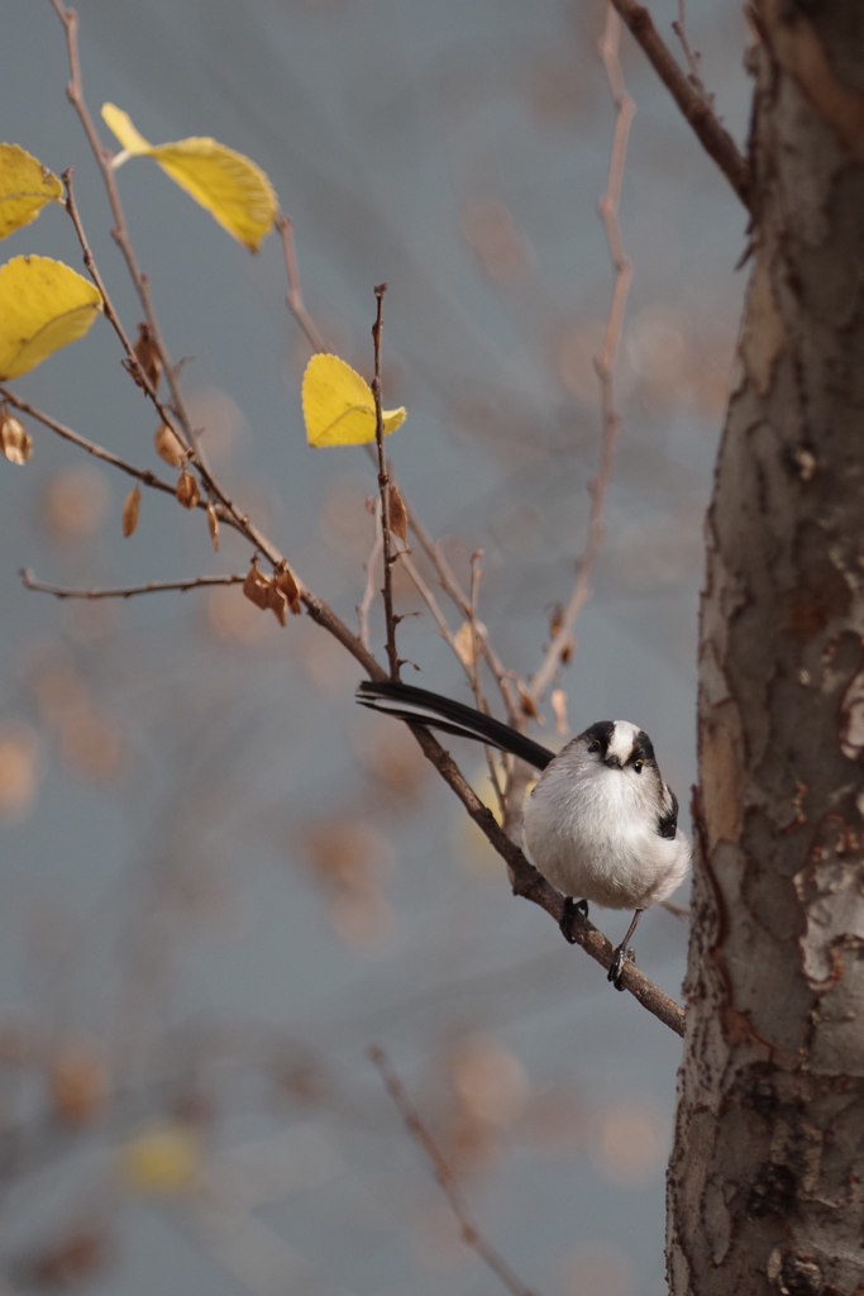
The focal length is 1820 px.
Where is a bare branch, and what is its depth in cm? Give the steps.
Position in the image: (383, 490)
Edges: (376, 287), (391, 677)
Apparent size = sqrt((391 - 376)^2 + (677 - 287)^2) = 390 px
True size: about 11.9 cm
Depth = focal length * true size / apparent size = 1820 * 11.9 / 390 = 55.5 cm
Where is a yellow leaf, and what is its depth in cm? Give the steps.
Position in the image: (206, 177)
Edges: (103, 112), (273, 219)
Apparent size = sqrt((273 - 103)^2 + (219 - 112)^2) = 201 px
True size: about 6.0 cm
Depth = focal length * true size / apparent size = 1820 * 6.0 / 201 = 54.3 cm
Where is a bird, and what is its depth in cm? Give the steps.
Position in the image: (576, 808)
Edges: (363, 681), (677, 885)
Apparent size = sqrt((677 - 363)^2 + (885 - 681)^2) = 374 px
True size: about 13.3 cm
Depth = focal length * true size / apparent size = 1820 * 13.3 / 374 = 64.7 cm
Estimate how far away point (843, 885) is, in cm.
45.7
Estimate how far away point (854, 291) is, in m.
0.42
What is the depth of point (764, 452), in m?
0.43
